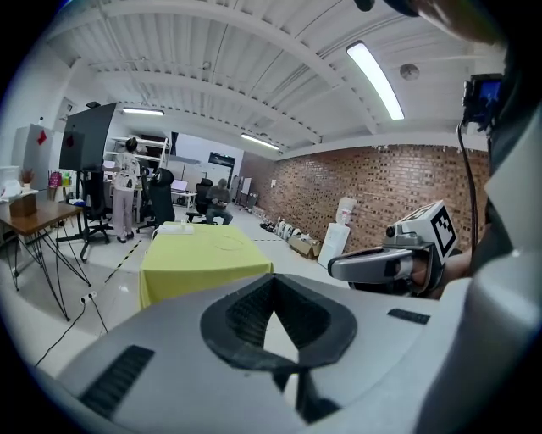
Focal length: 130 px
- table (x, y): 199,255
- the spot at 243,240 / the spot at 159,173 distance: 1.1 meters
- less depth (the spot at 230,109 vs the spot at 267,173): the spot at 230,109
